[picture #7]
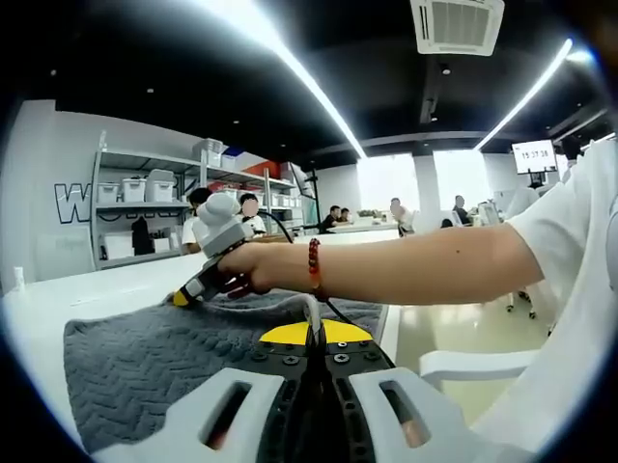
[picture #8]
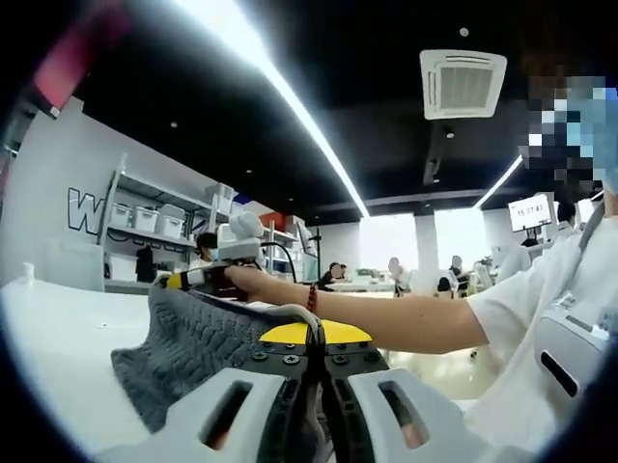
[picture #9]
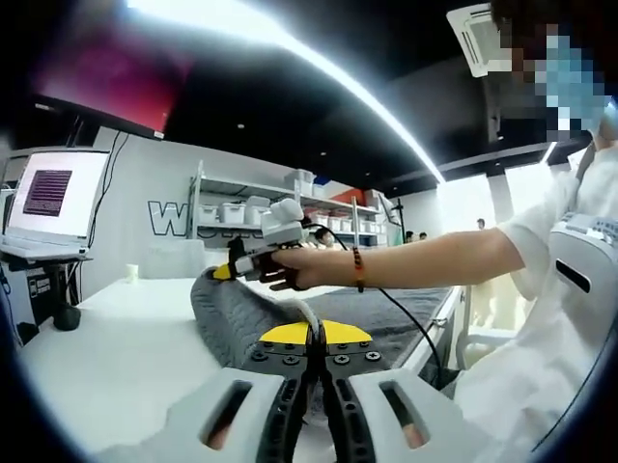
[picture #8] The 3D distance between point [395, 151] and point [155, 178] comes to one hundred forty-seven inches.
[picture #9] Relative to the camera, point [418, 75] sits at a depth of sixty-seven inches.
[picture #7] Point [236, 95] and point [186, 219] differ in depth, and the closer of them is point [236, 95].
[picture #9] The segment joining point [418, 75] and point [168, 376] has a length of one hundred seventeen inches.
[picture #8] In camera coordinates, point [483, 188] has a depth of one hundred fifty inches.
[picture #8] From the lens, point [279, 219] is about one hundred ninety-six inches away.
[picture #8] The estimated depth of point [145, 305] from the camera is twenty-four inches.
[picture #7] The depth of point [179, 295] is ten inches.
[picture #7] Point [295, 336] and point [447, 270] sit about six inches from each other.
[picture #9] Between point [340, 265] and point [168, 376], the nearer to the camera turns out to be point [168, 376].
